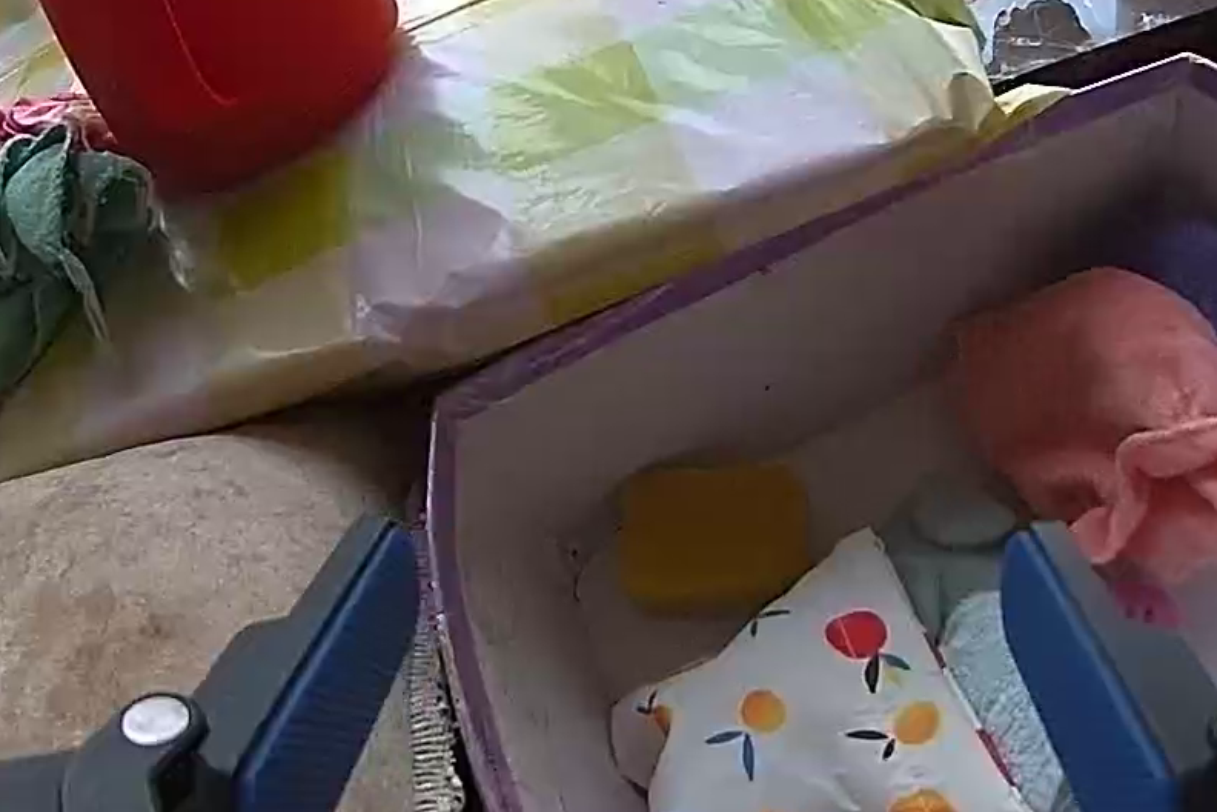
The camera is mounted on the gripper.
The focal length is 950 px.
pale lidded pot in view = no
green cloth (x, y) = (8, 266)
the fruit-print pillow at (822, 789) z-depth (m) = 0.223
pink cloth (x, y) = (1122, 405)
